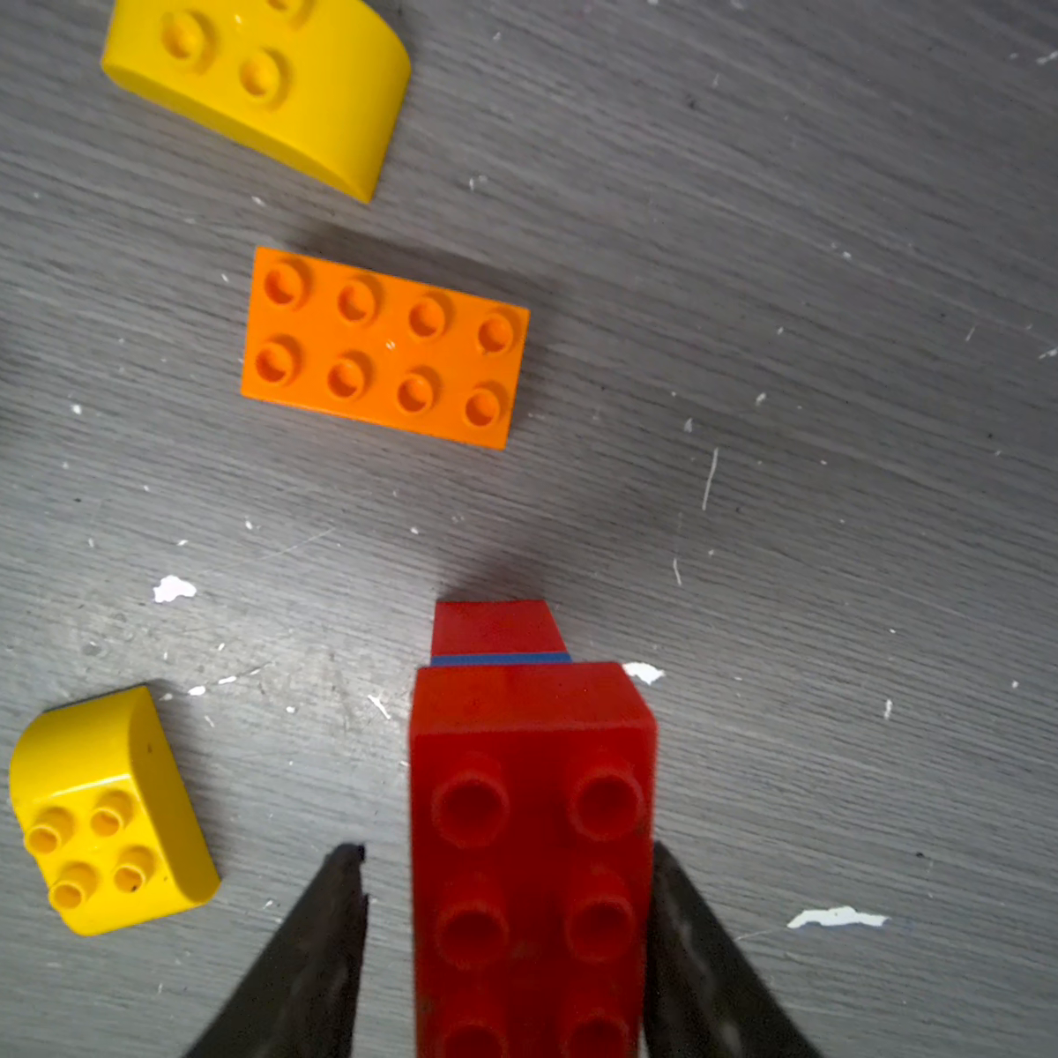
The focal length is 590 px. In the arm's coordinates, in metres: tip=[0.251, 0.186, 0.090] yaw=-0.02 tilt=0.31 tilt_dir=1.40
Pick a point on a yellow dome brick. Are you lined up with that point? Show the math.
Yellow dome brick: at (107, 813)
Going straight down, the gripper lands at: (514, 872)
Offset right in the picture ≈ -0.101 m
Offset up in the picture ≈ -0.025 m, after correcting for the viewing angle (in raw pixels, the point is above the landing spot)
Picture right, in the arm's axes = (cos(yaw), sin(yaw)) = (cos(-0.02), sin(-0.02)) = (1.000, -0.020)
Picture up, in the arm's axes = (-sin(yaw), cos(yaw)) = (0.020, 1.000)
Move = offset right × picture right + offset up × picture up = -0.101 × (1.000, -0.020) + (-0.025) × (0.020, 1.000) = (-0.102, -0.023) m
Goal = tip + move = (0.251, 0.186) + (-0.102, -0.023) = (0.149, 0.163) m
Length of the move = √((-0.102)² + (-0.023)²) = 0.105 m
Lined up (within 0.02 m)? 0.105 ≥ 0.02, so no
